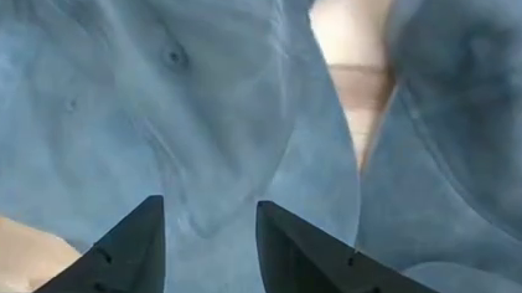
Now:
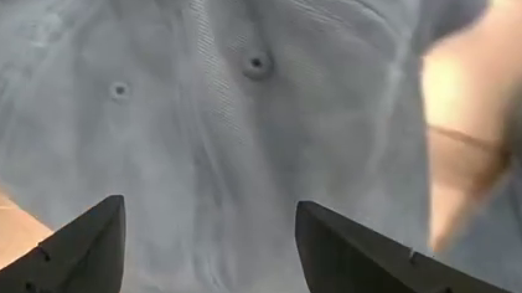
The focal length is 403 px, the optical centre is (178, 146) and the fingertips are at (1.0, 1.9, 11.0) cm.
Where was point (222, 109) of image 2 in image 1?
[157, 99]
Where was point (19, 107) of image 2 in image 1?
out of view
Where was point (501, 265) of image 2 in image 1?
[410, 160]
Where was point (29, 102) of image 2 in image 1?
[1, 134]
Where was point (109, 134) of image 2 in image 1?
[74, 142]
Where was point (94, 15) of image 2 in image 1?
[35, 49]
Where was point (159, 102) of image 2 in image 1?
[107, 104]
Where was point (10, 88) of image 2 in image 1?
out of view
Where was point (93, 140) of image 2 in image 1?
[63, 151]
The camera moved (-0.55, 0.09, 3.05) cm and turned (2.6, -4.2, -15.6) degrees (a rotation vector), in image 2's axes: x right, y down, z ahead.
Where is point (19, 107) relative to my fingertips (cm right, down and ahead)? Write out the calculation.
Same point in image 1: out of view, so can't triangulate
Depth by eye ≈ 16.0 cm
Right of the camera = (x − centre x) × depth / focal length = (19 − 178) × 16.0 / 403 = -6.3 cm
Down from the camera = (y − centre y) × depth / focal length = (107 − 146) × 16.0 / 403 = -1.5 cm
From the fingertips = (right, down, depth) − fingertips = (-6.3, -1.5, 16.0) − (1.0, 1.9, 11.0) = (-7.3, -3.4, 5.0) cm
Between the fingers? no
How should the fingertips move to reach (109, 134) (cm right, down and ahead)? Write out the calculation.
Same point in image 1: (74, 142)
Lens distortion: small
With the camera's turn undone = (74, 142) rotated by (-2.6, 4.2, 15.6) degrees = (107, 137)
Disparity in y = 137 − 134 = 3 px, too small to triangulate
Depth by eye ≈ 16.6 cm
Right of the camera = (x − centre x) × depth / focal length = (109 − 178) × 16.6 / 403 = -2.8 cm
Down from the camera = (y − centre y) × depth / focal length = (134 − 146) × 16.6 / 403 = -0.5 cm
From the fingertips = (right, down, depth) − fingertips = (-2.8, -0.5, 16.6) − (1.0, 1.9, 11.0) = (-3.8, -2.4, 5.6) cm
Between the fingers? no
